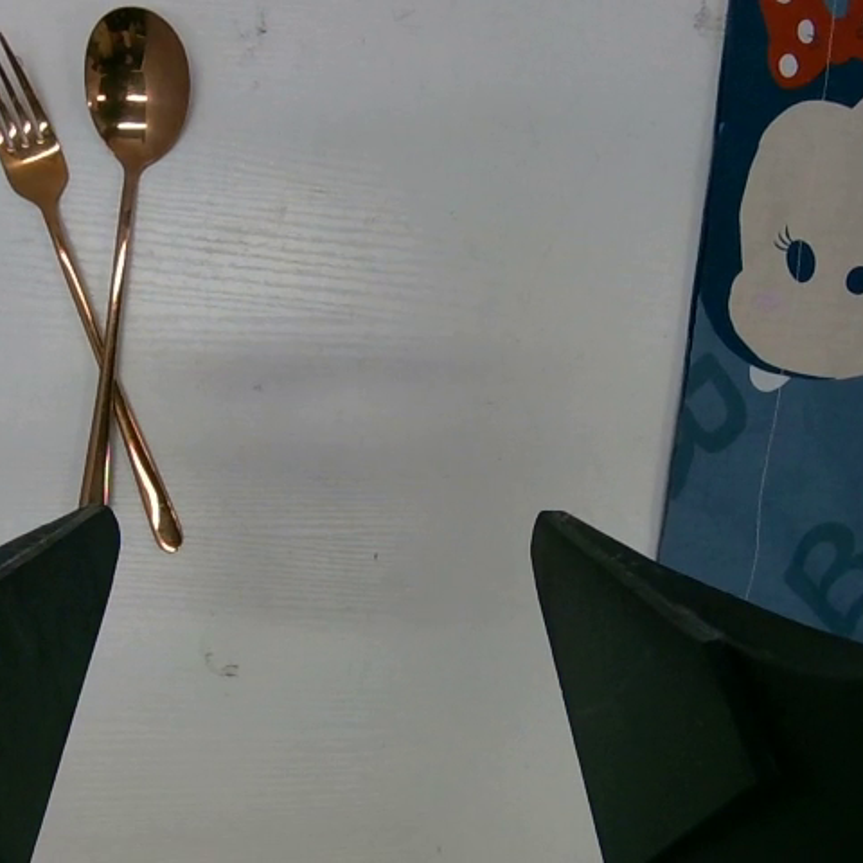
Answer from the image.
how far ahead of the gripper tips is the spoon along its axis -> The along-axis distance from the fingertips to the spoon works out to 0.187 meters.
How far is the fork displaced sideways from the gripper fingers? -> The side offset from the fingertips to the fork works out to 0.126 meters left.
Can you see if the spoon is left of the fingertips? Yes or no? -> yes
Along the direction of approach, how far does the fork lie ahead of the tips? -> The forward distance from the fingertips along the tool axis to the fork is 0.187 meters.
